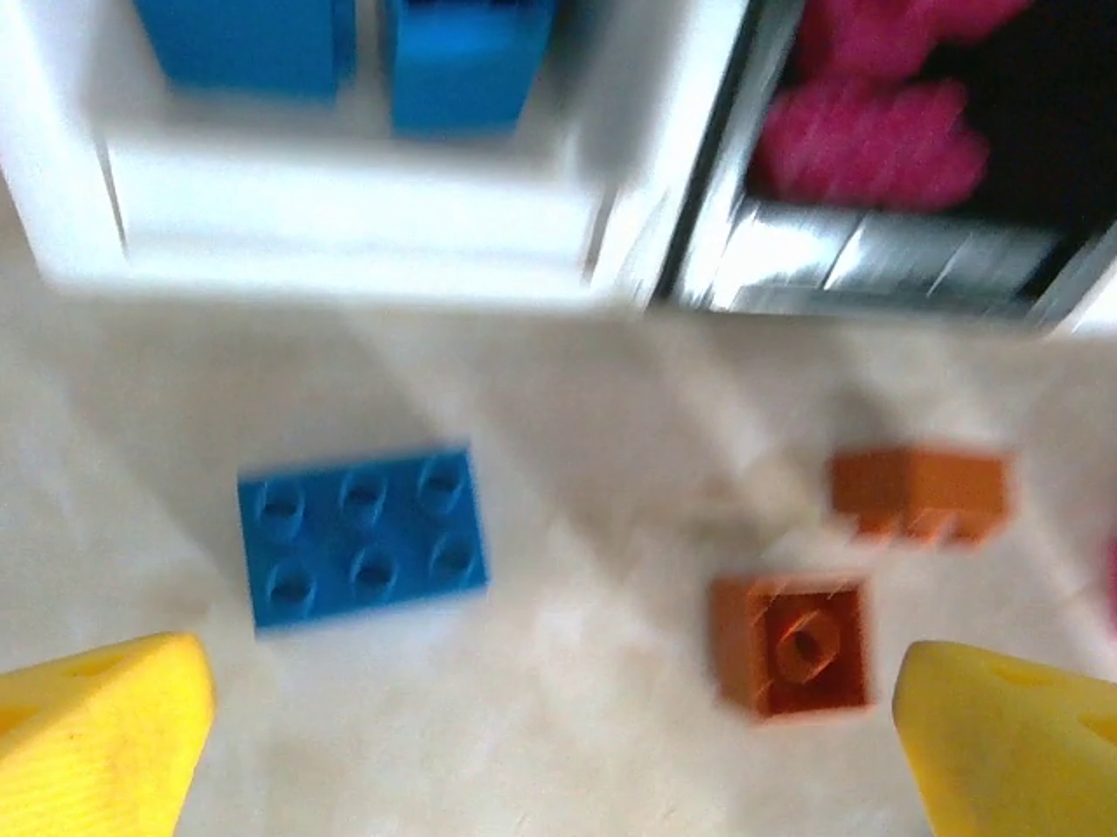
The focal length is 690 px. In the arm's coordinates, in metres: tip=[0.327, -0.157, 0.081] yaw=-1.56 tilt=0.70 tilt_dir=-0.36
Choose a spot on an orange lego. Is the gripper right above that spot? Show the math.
Orange lego: at (929, 496)
Going straight down, the gripper lands at: (463, 623)
Gap right in the image ~ 0.106 m
Gap up in the image ~ 0.031 m
Image right, in the arm's axes = (cos(yaw), sin(yaw)) = (cos(-1.56), sin(-1.56)) = (0.011, -1.000)
Image up, in the arm's axes = (-sin(yaw), cos(yaw)) = (1.000, 0.011)
Move = gap right * image right + gap up * image up = 0.106 * (0.011, -1.000) + 0.031 * (1.000, 0.011) = (0.032, -0.106) m
Goal = tip + move = (0.327, -0.157) + (0.032, -0.106) = (0.359, -0.263) m
Distance to move = sqrt(0.032**2 + (-0.106)**2) = 0.111 m
Lined up (within 0.02 m)? 0.111 >= 0.02, so no
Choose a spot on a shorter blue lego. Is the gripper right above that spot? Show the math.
Shorter blue lego: at (381, 532)
Going straight down, the gripper lands at: (463, 623)
Gap right in the image ~ -0.021 m
Gap up in the image ~ 0.021 m
Image right, in the arm's axes = (cos(yaw), sin(yaw)) = (cos(-1.56), sin(-1.56)) = (0.011, -1.000)
Image up, in the arm's axes = (-sin(yaw), cos(yaw)) = (1.000, 0.011)
Move = gap right * image right + gap up * image up = -0.021 * (0.011, -1.000) + 0.021 * (1.000, 0.011) = (0.021, 0.021) m
Goal = tip + move = (0.327, -0.157) + (0.021, 0.021) = (0.348, -0.136) m
Distance to move = sqrt(0.021**2 + 0.021**2) = 0.030 m
Lined up (within 0.02 m)? 0.030 >= 0.02, so no
